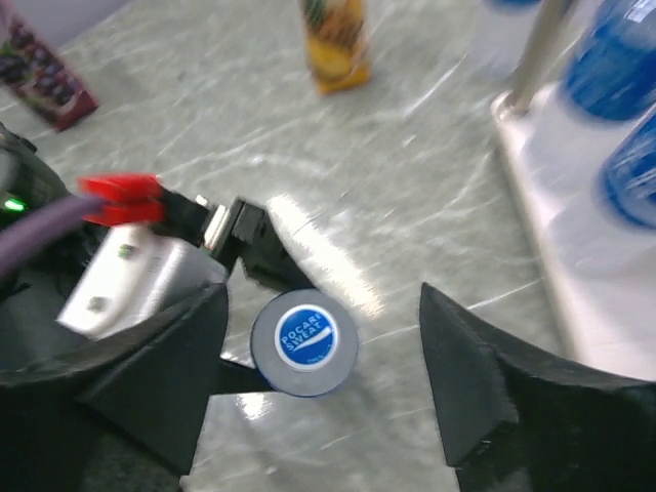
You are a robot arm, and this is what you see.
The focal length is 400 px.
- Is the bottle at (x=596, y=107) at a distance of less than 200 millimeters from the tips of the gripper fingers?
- Nope
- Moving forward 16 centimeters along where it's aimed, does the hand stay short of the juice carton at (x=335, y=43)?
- Yep
